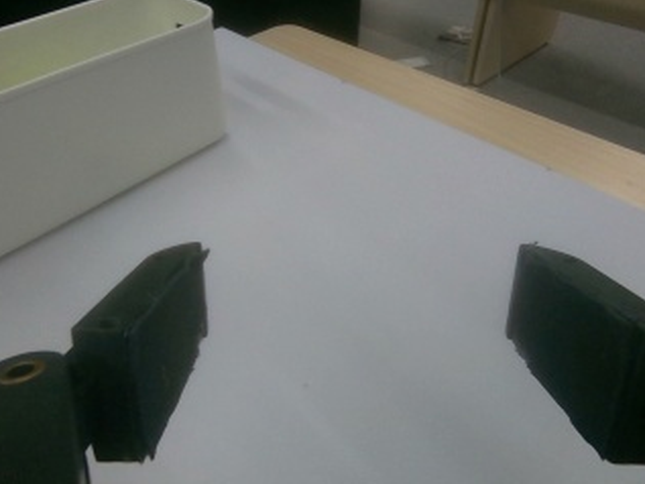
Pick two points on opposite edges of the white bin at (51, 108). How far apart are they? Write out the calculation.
Actual size ≈ 13.4 cm
Edges: (9, 27), (66, 218)
Size in the image = √((66 − 9)² + (218 − 27)²) = 199 px
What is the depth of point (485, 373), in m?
0.213
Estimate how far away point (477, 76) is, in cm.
169.3
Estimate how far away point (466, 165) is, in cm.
32.0
